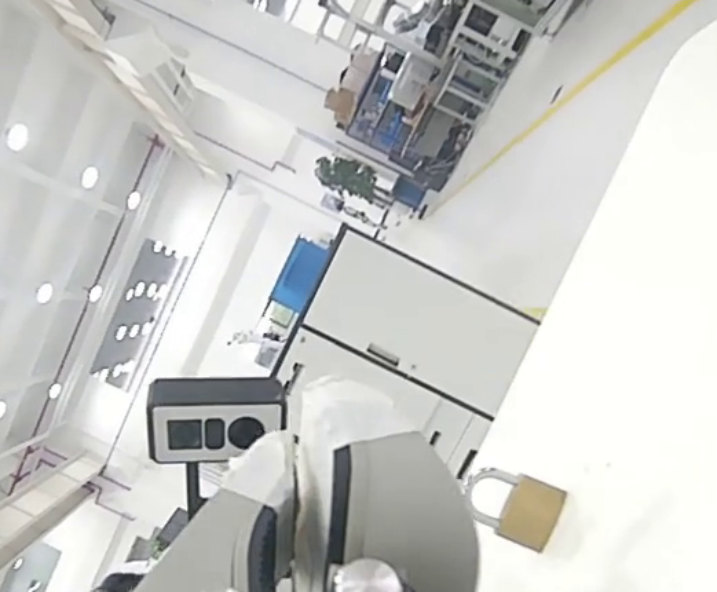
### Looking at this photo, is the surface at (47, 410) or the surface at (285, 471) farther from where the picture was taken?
surface at (47, 410)

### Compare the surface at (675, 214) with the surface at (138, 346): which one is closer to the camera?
surface at (675, 214)

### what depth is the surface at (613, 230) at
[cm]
59.0

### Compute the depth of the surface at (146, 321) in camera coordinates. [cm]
641.0

